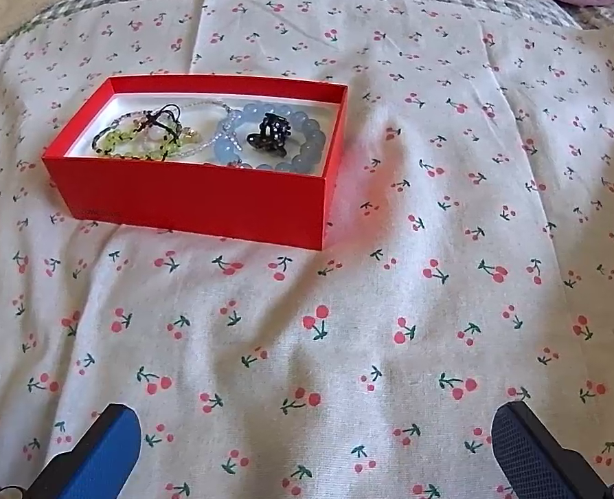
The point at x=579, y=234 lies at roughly 243mm from the camera.
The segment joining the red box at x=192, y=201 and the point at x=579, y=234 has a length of 247mm.
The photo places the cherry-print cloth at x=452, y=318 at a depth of 212mm.
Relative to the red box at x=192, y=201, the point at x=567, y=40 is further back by 136mm.
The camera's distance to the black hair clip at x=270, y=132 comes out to 241mm.
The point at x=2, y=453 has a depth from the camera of 165mm.
